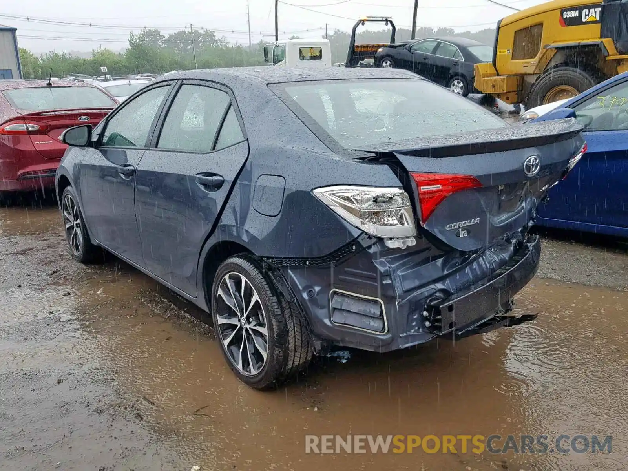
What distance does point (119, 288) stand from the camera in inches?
183

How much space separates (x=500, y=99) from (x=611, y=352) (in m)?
9.01

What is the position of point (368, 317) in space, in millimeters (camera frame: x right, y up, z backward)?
(238, -358, -2523)

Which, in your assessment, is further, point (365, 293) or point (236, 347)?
point (236, 347)

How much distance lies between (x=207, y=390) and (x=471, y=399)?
4.54ft

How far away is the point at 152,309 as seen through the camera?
423 centimetres

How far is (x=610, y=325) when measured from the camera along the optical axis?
3.73 metres

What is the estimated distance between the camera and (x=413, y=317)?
249 centimetres

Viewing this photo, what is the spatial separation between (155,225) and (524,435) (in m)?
2.43

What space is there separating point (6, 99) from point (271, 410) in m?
6.32

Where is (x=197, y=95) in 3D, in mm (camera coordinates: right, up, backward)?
(-711, 855, -3525)

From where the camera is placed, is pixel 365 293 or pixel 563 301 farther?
pixel 563 301

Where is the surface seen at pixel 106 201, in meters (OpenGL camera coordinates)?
(-1.54, 0.25, -4.28)

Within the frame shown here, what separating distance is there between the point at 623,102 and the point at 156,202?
156 inches

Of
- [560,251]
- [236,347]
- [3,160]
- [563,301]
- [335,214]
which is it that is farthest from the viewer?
[3,160]

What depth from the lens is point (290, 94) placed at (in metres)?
3.06

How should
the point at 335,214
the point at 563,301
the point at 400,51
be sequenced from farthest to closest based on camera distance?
1. the point at 400,51
2. the point at 563,301
3. the point at 335,214

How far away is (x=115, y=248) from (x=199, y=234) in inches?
56.8

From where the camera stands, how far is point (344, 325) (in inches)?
102

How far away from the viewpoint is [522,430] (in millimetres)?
2680

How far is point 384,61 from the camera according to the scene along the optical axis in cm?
1731

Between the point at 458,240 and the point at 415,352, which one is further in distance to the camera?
the point at 415,352

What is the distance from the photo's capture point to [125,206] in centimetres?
398
